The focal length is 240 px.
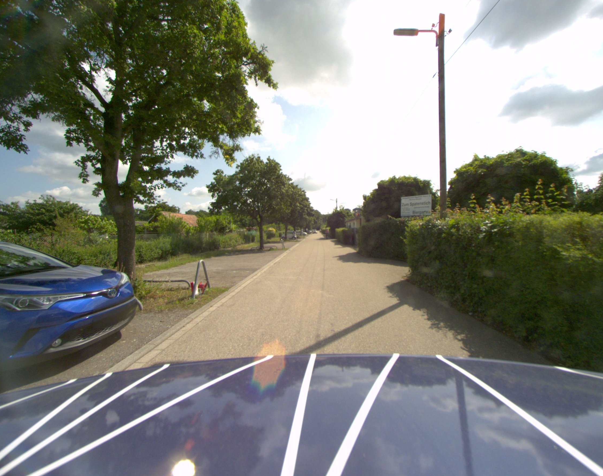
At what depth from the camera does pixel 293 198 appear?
65.9 feet

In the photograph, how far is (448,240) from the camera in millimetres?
5011

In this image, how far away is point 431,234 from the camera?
5.56 meters

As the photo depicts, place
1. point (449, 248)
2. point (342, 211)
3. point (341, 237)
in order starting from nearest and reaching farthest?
point (449, 248), point (341, 237), point (342, 211)

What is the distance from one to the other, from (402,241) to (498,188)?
13.8 ft

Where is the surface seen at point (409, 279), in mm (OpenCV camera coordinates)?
(3460, 1316, 7640)

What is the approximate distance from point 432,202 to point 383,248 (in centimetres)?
323

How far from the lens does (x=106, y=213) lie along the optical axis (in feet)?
19.0

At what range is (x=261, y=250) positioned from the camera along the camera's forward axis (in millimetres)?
20591

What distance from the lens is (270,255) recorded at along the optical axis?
16.8 meters

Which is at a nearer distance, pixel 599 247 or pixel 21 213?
pixel 599 247

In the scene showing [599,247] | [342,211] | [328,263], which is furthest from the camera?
[342,211]

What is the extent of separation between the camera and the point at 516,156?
949cm

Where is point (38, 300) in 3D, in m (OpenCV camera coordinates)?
(-3.05, 0.73, 3.04)

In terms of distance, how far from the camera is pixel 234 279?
29.0ft

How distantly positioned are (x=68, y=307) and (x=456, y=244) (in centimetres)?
593

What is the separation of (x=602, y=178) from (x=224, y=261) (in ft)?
63.5

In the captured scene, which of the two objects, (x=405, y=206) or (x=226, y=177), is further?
(x=226, y=177)

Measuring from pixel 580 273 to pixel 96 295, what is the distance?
5642 mm

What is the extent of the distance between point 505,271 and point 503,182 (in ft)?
25.8

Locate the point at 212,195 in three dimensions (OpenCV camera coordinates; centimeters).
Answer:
(-685, -332, 1931)

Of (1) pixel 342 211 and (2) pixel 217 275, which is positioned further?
(1) pixel 342 211

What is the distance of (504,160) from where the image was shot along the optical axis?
957cm
